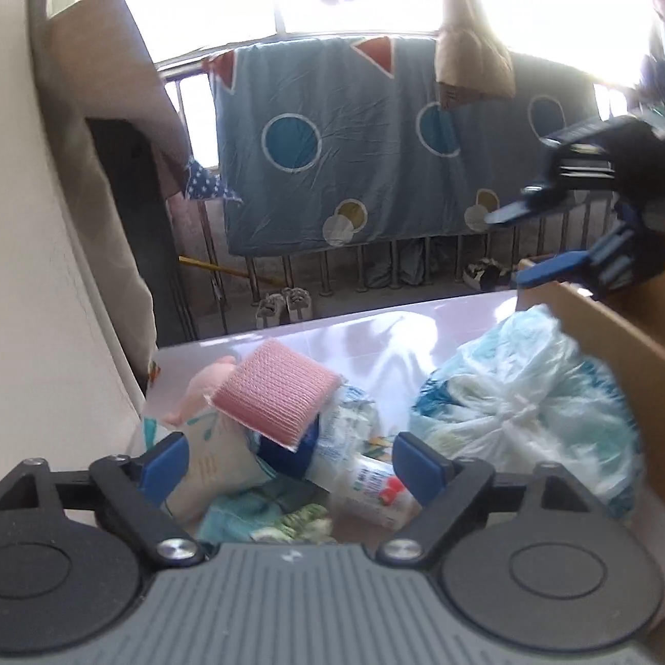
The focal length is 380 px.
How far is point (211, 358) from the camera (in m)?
0.565
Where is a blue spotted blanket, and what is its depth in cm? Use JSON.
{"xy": [339, 146], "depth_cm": 125.1}
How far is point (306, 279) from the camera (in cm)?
163.2
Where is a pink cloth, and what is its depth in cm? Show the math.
Location: (276, 391)
Endpoints: (236, 367), (316, 415)
Apparent span = sqrt((316 - 236)**2 + (415 - 367)**2) = 93 px
Physical span ~ 8.6 cm
Distance from the camera = focal length * physical span / apparent span = 380 * 8.6 / 93 = 35.1 cm
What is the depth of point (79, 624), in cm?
3.7
